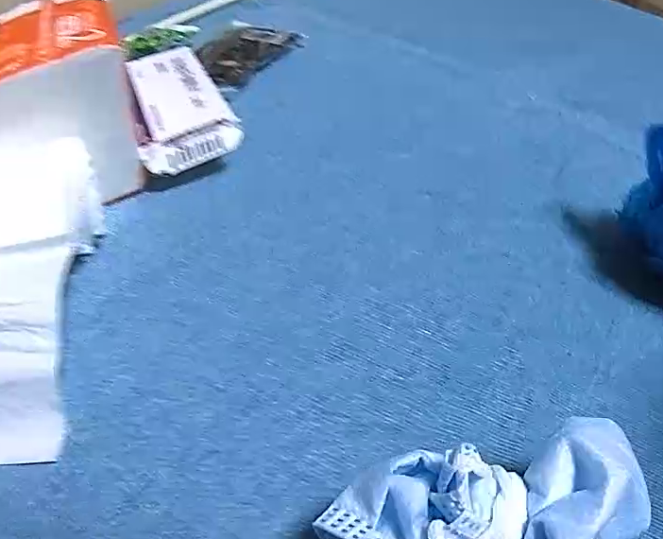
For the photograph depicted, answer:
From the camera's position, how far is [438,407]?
16.6 cm

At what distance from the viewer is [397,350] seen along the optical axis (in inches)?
7.17

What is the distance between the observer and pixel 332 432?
0.526ft

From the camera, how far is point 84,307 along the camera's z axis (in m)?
0.20

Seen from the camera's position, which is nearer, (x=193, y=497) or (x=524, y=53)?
(x=193, y=497)

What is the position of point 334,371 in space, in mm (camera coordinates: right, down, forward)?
(1, 31, 176)

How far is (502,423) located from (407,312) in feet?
0.17

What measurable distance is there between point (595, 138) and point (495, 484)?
25.6 centimetres

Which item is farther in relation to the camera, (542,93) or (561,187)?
(542,93)

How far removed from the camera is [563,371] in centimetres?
17.6

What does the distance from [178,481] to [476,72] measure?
30.6 cm

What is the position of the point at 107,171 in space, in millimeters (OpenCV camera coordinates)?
(-95, -44, 230)

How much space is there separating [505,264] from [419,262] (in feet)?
0.11

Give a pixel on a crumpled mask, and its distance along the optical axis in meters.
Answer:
(481, 515), 0.101 meters

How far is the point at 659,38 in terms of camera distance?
19.75 inches

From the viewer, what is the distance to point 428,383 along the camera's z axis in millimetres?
173

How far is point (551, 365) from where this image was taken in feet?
0.58

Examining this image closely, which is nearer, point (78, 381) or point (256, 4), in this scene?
point (78, 381)
